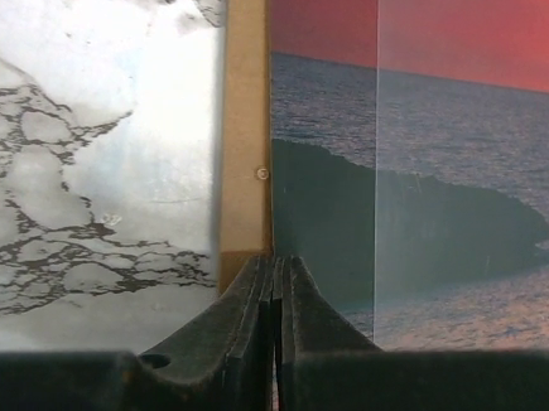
Of the surface at (143, 293) and the surface at (513, 80), the more remote from the camera is the surface at (513, 80).
The estimated depth of the surface at (181, 375) from the camera is 6.6 centimeters.
In camera coordinates, the surface at (436, 189) has a depth of 18.4 centimeters.
